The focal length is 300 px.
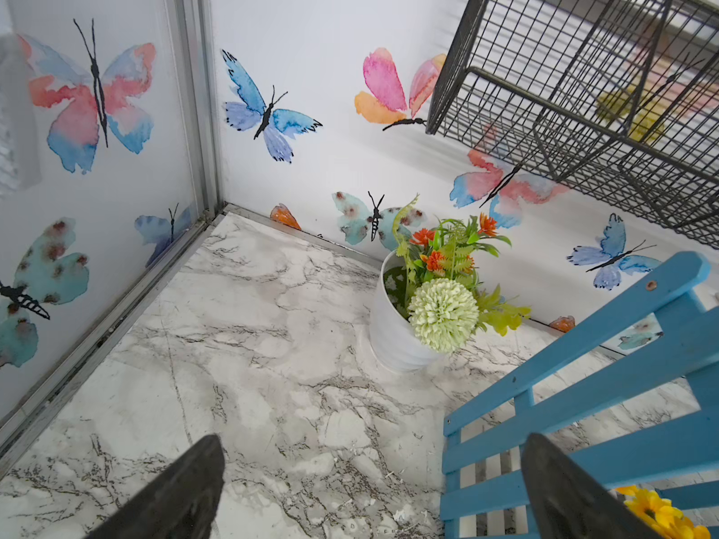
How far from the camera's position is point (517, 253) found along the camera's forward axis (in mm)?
479

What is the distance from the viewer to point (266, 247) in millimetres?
477

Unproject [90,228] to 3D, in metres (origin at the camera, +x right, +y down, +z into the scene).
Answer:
(-0.299, -0.042, 0.346)

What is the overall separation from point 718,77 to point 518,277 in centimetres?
30.2

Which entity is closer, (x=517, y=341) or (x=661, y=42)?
(x=661, y=42)

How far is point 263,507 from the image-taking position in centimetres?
28.0

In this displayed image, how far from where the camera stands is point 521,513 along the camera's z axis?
0.32m

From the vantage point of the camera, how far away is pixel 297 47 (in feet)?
1.20

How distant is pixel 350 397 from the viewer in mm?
364

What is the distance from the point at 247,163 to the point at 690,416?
0.53 meters

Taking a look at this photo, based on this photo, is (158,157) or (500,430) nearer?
(500,430)

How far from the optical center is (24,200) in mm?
278

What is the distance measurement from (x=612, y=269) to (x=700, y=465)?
0.42m

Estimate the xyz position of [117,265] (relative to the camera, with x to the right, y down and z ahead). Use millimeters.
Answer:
(-311, -4, 397)

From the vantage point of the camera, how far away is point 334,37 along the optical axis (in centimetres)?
35.2

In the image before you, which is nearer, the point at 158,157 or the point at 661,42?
the point at 661,42

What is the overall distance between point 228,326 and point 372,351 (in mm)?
187
